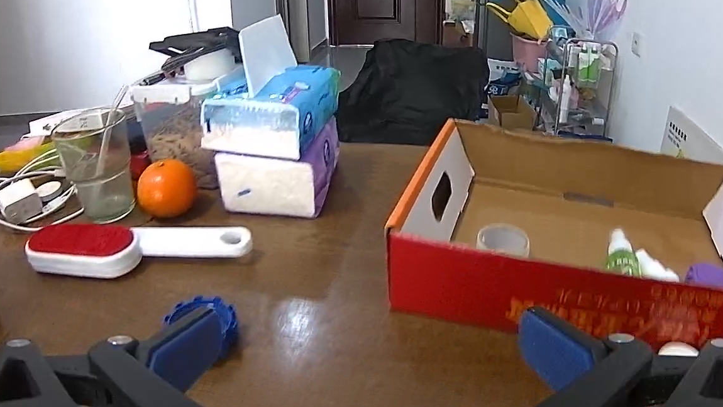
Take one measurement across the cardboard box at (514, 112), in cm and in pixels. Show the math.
True span ~ 23.5 cm
Endpoints: (488, 112), (535, 112)
Span in pixels = 535 - 488 = 47 px
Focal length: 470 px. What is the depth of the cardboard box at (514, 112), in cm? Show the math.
Depth = focal length * true span / span in pixels = 470 * 23.5 / 47 = 235.0 cm
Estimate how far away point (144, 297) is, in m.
0.35
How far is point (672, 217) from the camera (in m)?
0.45
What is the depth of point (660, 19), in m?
1.38
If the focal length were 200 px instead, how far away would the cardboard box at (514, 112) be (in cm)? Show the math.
Depth = focal length * true span / span in pixels = 200 * 23.5 / 47 = 100.0 cm
